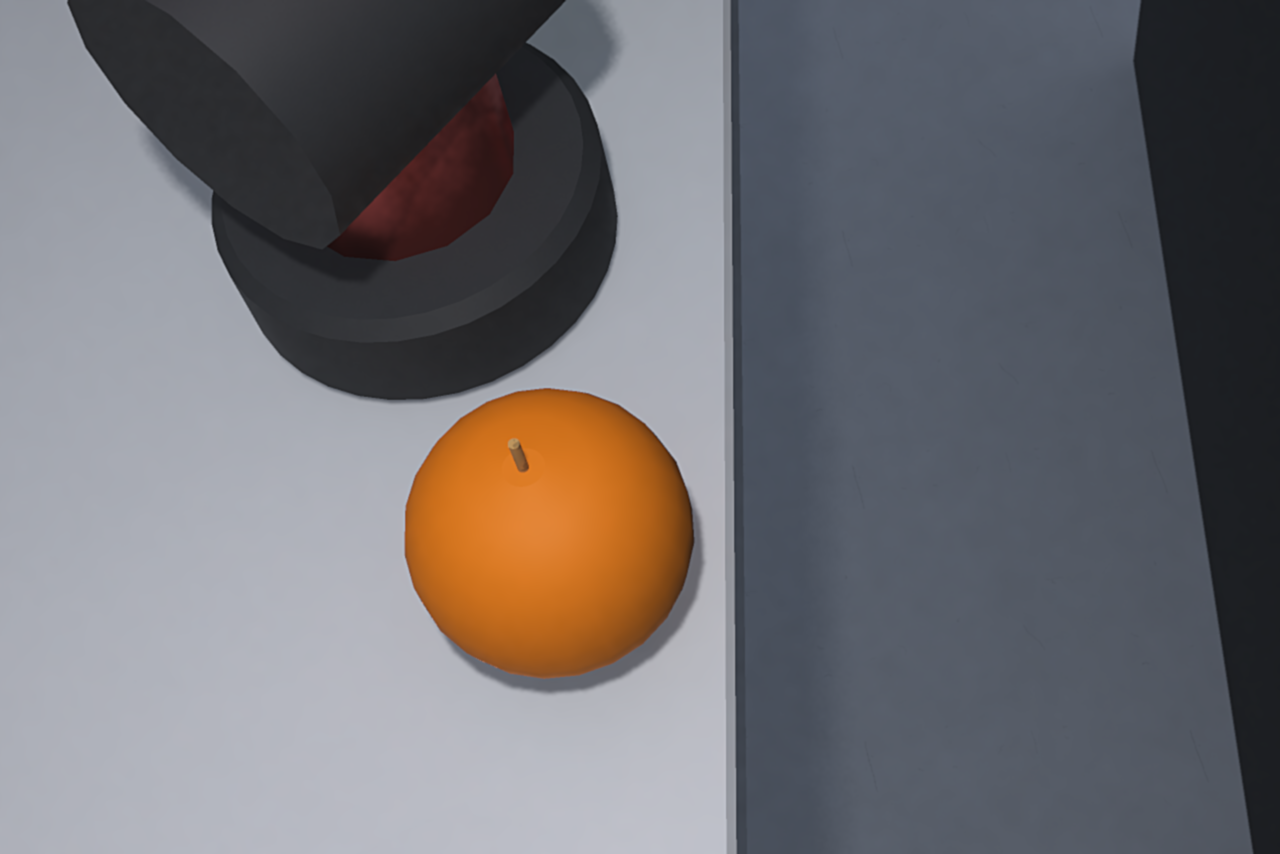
**Estimate the real-world distance between point 694,101 and point 27,313. Report lengths in centimetres.**
Estimated: 19.3 centimetres.

**Depth to point 787,421, please. Report lengths in centimetres.**
It's 149.7 centimetres away.

**depth from camera for point 27,313
Report lengths in centimetres.**
Approximately 51.0 centimetres.

**Point 358,218 and point 458,628: distance? Report lengths in centimetres.**
About 10.6 centimetres apart.

**what depth is point 358,218 at
Report lengths in centimetres.**
Depth: 44.3 centimetres.

**What is the distance between point 787,421 and point 1189,526, measured point to point? Report lengths in centimetres.**
roughly 32.1 centimetres

